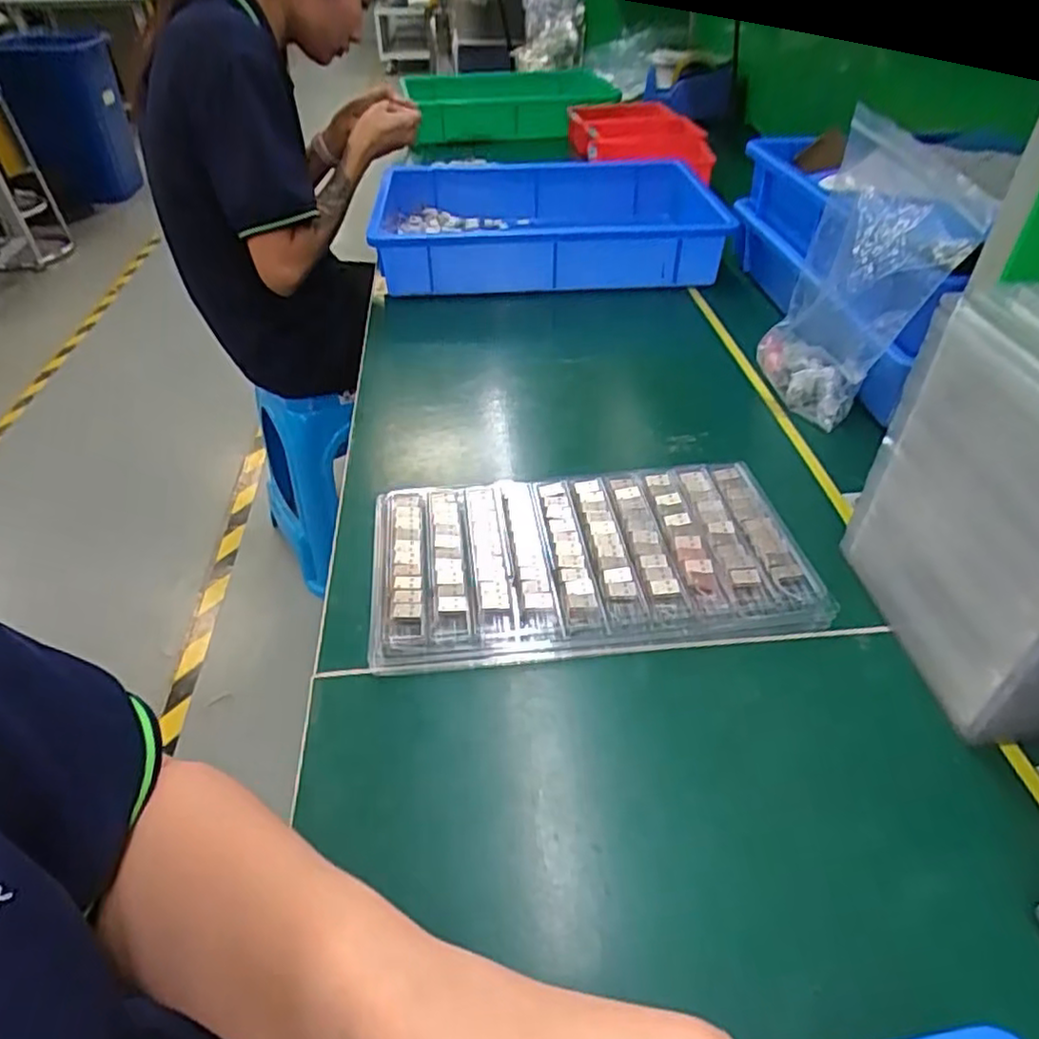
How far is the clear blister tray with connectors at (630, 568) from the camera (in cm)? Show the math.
Edge pixels: (369, 600), (810, 562)
True size ≈ 31.2 cm
Size in pixels = √((810 − 369)² + (600 − 562)²) = 443 px
Focal length ≈ 690 px
Distance from the camera = focal length × true size ÷ size in pixels = 690 × 31.2 ÷ 443 = 48.6 cm
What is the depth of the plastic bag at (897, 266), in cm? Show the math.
Edge pixels: (935, 144), (818, 428)
True size ≈ 25.8 cm
Size in pixels = √((935 − 818)² + (428 − 144)²) = 307 px
Distance from the camera = focal length × true size ÷ size in pixels = 690 × 25.8 ÷ 307 = 58.0 cm
